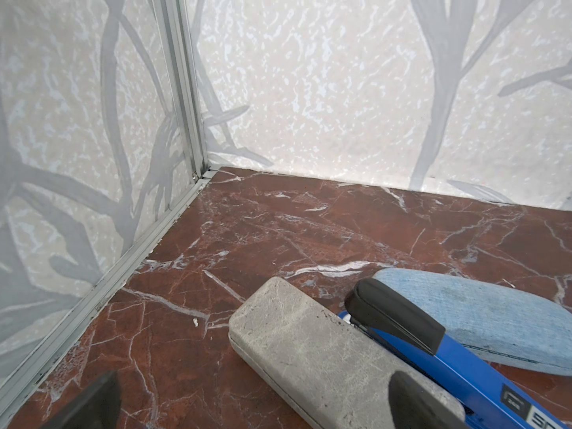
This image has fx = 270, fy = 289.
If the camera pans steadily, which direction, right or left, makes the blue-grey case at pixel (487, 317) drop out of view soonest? left
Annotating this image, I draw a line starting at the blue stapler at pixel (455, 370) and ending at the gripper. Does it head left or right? left
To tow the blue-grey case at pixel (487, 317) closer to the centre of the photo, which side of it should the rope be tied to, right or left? left
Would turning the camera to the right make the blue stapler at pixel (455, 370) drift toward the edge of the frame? no
